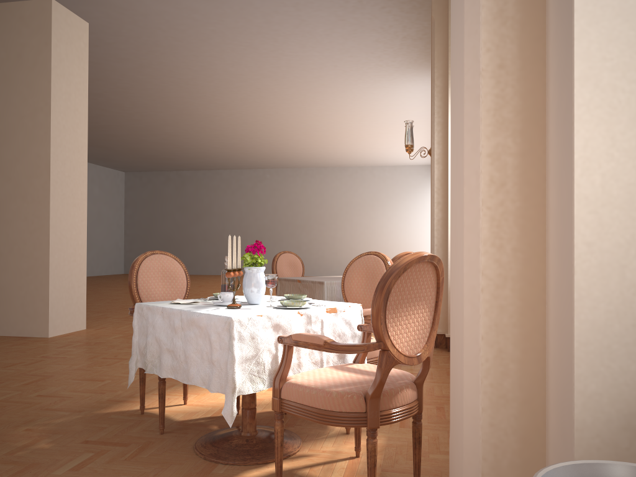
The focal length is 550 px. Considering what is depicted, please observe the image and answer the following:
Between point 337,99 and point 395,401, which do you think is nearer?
point 395,401

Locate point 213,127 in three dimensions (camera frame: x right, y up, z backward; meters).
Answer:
(-2.58, 2.94, -13.68)

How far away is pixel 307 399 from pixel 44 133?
201 inches

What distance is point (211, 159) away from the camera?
18515 millimetres

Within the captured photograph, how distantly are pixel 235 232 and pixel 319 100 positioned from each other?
10.4 metres

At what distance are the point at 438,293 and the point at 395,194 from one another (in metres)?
17.9

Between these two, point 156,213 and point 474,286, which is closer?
point 474,286

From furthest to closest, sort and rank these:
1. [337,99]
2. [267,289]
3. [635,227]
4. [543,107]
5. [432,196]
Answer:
[267,289]
[337,99]
[432,196]
[543,107]
[635,227]

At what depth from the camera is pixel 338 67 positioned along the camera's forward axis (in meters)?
9.20

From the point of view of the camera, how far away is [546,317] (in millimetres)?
1030

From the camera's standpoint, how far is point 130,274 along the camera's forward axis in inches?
124

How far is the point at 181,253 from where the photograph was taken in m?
21.2

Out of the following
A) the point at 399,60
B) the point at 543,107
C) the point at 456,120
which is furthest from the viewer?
the point at 399,60

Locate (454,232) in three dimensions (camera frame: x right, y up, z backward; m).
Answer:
(0.35, 0.03, -1.41)

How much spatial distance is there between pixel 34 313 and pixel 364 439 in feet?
14.9

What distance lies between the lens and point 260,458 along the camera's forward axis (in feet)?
7.96

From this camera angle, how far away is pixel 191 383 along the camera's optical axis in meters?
2.27

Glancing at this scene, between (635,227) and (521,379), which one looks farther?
(521,379)

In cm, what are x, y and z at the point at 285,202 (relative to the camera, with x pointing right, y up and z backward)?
(-121, 160, -2046)

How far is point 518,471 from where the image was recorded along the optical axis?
3.41ft

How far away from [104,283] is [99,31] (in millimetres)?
9070

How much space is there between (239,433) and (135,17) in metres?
6.39

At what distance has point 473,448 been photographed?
107 cm
